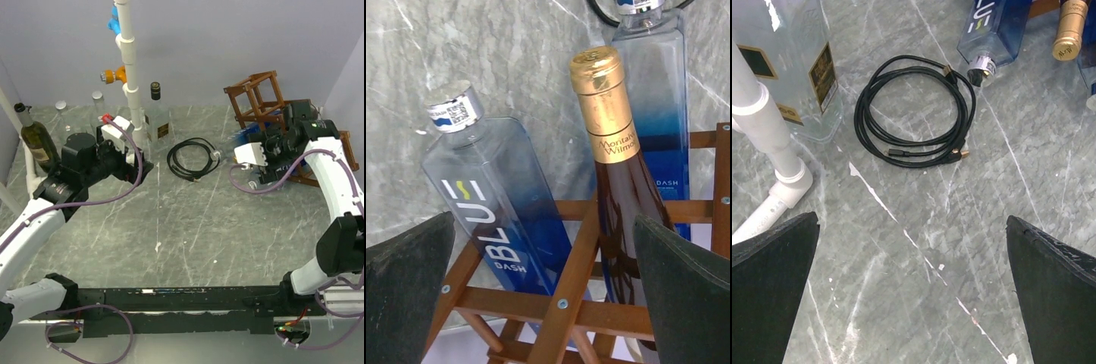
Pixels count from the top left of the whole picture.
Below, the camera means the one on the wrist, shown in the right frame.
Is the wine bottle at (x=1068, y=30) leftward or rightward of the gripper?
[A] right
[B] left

[A] right

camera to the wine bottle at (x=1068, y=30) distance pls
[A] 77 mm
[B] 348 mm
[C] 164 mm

[B] 348 mm

